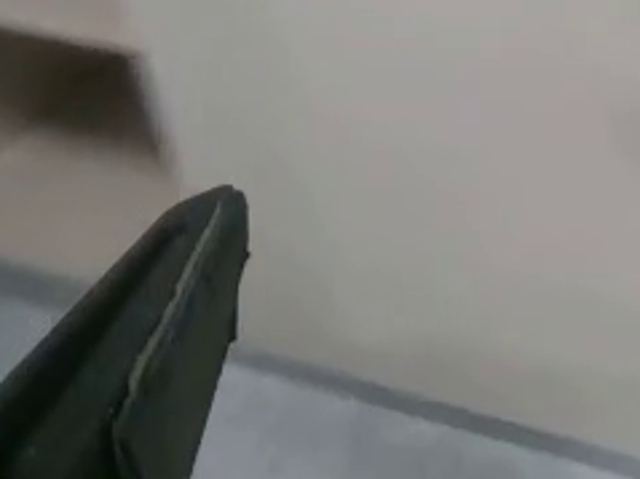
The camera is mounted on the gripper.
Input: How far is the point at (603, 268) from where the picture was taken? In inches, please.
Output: The point at (603, 268) sits about 21.7 in away.
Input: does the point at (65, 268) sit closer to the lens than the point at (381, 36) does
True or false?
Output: False.
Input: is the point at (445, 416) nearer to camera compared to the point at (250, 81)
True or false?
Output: False.
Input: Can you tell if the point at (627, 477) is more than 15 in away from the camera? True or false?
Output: True.
